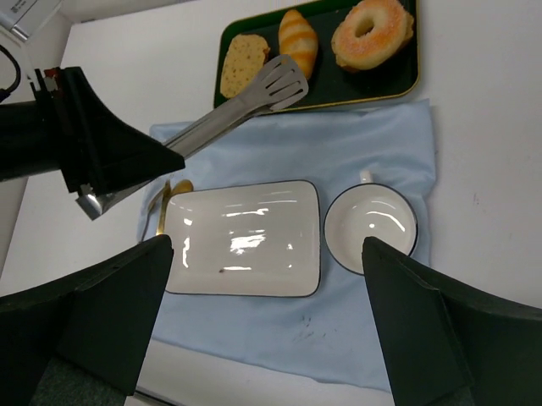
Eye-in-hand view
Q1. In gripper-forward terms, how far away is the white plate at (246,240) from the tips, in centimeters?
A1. The white plate at (246,240): 18.1 cm.

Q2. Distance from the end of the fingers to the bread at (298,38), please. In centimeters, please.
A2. Close to 42.4 cm.

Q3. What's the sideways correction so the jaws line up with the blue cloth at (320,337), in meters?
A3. Probably 0.059 m right.

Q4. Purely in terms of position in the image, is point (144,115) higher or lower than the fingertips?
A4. In the image, point (144,115) appears higher than the fingertips.

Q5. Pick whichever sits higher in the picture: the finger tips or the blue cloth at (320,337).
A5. In the picture, the finger tips appear higher than the blue cloth at (320,337).

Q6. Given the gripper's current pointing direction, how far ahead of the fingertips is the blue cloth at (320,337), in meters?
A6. 0.056 m along the approach axis.

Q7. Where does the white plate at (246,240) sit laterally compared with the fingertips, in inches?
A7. Should be 1.7 in left.

